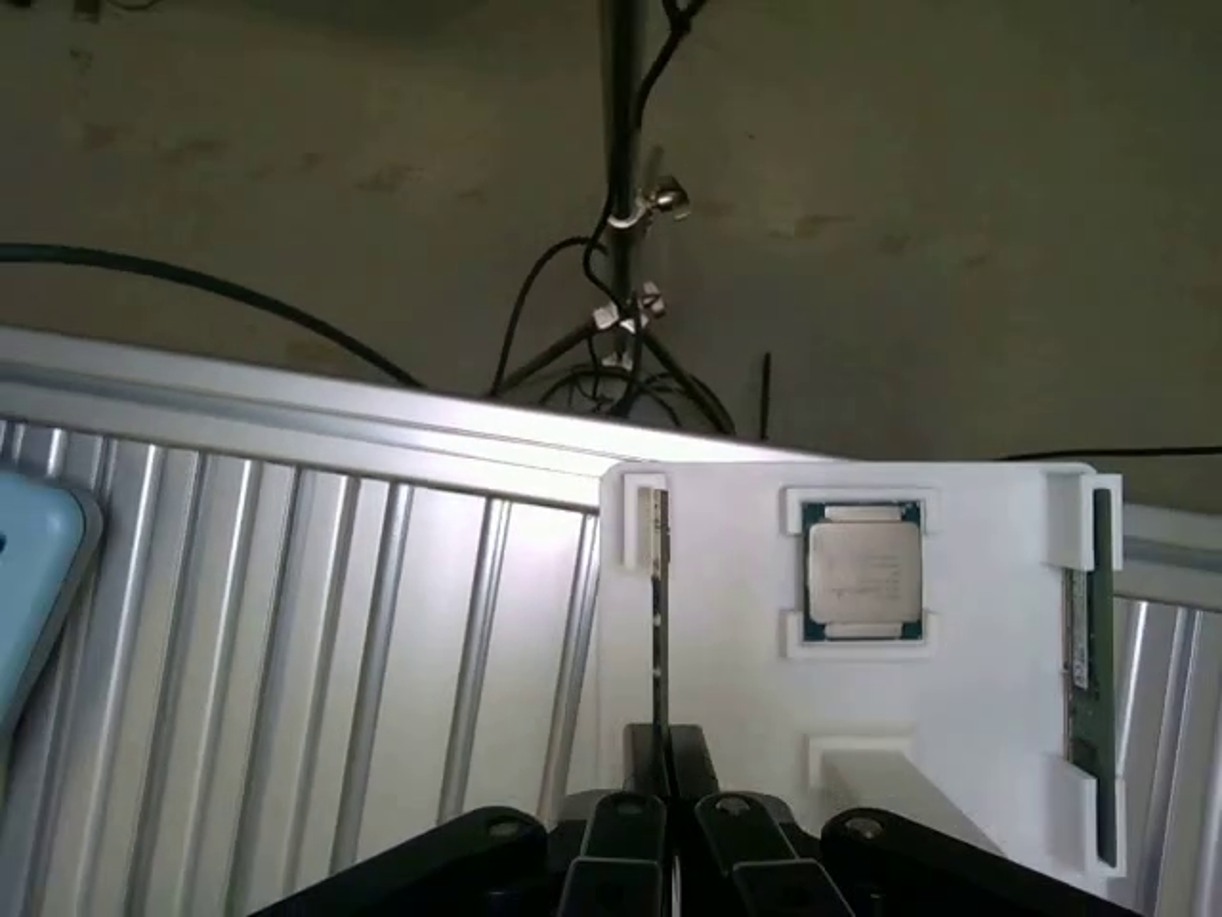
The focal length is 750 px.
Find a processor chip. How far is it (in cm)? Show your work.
Pixel: (863, 545)
Endpoints: (862, 503), (862, 639)
Size in pixels = 639 - 503 = 136 px
True size ≈ 5.1 cm
Distance from the camera = focal length · true size / size in pixels = 750 · 5.1 / 136 = 28.1 cm
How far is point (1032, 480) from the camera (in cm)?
29.2
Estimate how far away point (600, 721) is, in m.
0.290
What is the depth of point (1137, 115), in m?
1.199
